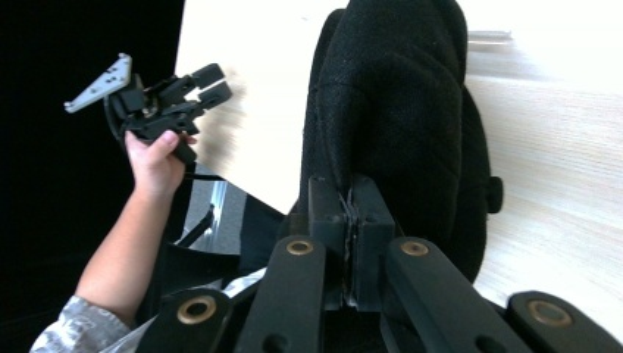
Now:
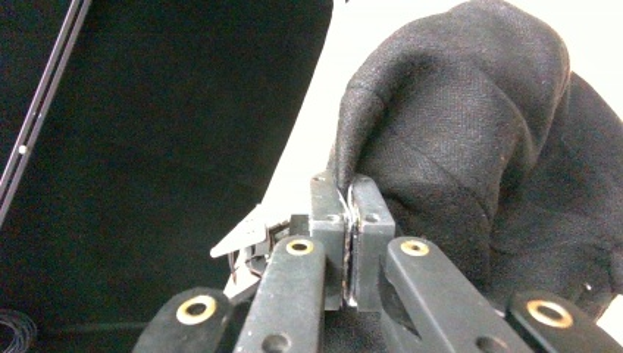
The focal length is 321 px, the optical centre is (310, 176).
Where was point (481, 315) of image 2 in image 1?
on the gripper
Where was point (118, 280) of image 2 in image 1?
[65, 211]
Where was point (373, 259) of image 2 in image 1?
moved
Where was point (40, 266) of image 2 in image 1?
out of view
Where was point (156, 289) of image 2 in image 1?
[111, 214]
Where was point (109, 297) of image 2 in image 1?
[62, 229]
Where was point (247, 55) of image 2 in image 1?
out of view
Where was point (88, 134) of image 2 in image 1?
out of view
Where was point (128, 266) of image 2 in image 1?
[71, 196]
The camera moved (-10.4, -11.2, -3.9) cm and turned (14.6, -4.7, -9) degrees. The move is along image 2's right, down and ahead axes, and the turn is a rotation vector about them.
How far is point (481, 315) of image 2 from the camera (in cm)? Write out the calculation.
Match in image 1: it moves with the camera, so can't triangulate
Estimated depth ≈ 5.4 cm
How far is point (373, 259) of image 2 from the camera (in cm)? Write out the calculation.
Match in image 1: it moved, so can't triangulate
Estimated depth ≈ 8.2 cm
